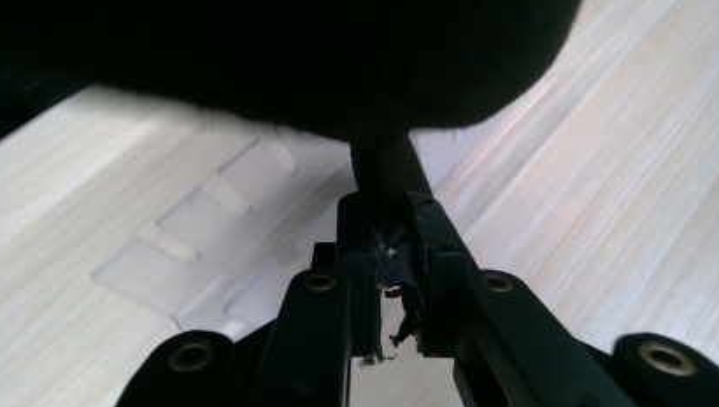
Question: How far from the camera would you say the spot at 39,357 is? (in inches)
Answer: 9.3 in.

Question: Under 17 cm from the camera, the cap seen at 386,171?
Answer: Yes.

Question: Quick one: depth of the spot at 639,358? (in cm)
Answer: 5.6 cm.

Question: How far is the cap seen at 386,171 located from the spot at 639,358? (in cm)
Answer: 7.5 cm.

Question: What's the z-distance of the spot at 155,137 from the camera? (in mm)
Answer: 320 mm.

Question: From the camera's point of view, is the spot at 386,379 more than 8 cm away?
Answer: Yes.

